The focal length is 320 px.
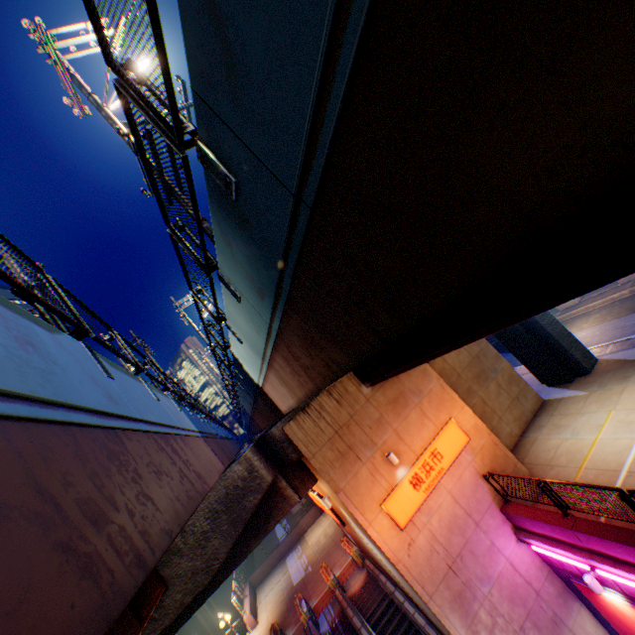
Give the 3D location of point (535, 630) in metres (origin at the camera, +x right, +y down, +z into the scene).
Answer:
(7.58, 10.90, 11.05)

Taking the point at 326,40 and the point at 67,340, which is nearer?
the point at 326,40

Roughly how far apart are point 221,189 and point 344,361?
2.24m

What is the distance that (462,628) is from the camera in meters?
10.6

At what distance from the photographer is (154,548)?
6.82ft

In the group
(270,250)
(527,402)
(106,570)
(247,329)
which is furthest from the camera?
(527,402)

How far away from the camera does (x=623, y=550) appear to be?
8.35 metres

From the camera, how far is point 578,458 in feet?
41.7

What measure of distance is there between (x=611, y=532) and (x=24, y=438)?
12.9 m

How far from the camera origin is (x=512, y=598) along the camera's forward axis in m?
11.3

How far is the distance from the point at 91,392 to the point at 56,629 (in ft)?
7.78

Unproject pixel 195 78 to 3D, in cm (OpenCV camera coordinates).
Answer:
(-91, -178, 237)

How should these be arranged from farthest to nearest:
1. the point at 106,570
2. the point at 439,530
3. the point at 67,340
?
the point at 439,530 > the point at 67,340 > the point at 106,570

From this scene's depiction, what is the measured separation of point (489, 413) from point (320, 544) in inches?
635

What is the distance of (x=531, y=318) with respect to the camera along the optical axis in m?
17.3

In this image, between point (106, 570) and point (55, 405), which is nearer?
point (106, 570)

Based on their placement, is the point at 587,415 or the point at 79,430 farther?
the point at 587,415

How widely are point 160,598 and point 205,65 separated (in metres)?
13.3

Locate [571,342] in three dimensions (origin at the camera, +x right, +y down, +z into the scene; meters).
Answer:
(13.83, 1.37, 17.25)

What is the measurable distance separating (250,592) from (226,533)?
18715 millimetres

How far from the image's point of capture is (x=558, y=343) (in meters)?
17.1

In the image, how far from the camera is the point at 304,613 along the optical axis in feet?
52.4

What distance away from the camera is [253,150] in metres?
2.37
